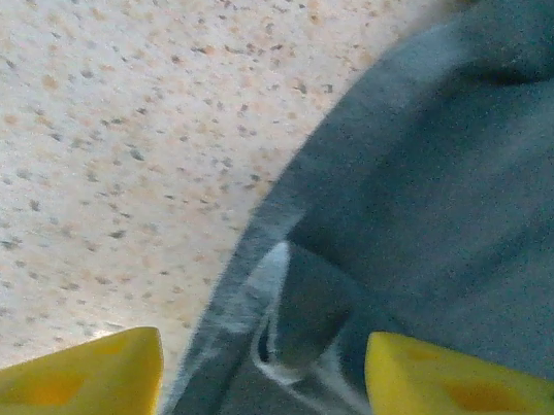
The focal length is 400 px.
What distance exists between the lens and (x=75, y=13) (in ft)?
0.399

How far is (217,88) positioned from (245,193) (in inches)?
1.33

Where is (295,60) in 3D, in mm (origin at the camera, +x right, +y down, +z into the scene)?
(6, -45, 124)

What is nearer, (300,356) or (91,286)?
(300,356)

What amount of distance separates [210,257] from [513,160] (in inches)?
3.69

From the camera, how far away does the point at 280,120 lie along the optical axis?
0.408 feet

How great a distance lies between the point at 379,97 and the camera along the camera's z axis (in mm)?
124

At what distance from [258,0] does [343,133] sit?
0.159ft

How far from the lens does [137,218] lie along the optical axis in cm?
12.5

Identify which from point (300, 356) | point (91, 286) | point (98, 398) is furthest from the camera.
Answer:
point (91, 286)

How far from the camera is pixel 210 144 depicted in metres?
0.125

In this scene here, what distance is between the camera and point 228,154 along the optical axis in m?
0.125

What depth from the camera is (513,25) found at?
117 mm

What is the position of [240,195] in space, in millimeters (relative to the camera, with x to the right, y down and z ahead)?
(-11, -4, 125)

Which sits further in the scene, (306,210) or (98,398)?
(306,210)

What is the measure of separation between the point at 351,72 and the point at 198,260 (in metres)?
0.075

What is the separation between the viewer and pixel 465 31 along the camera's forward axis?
0.391 feet

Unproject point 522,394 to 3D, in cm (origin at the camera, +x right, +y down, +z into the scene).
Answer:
(3.9, 3.0, 6.5)

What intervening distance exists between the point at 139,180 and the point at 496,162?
10.7cm

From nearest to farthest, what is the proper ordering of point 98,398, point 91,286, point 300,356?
point 98,398 → point 300,356 → point 91,286

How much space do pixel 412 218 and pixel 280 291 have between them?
45 millimetres

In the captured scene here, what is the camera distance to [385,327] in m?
0.117

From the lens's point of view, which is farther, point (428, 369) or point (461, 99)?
point (461, 99)
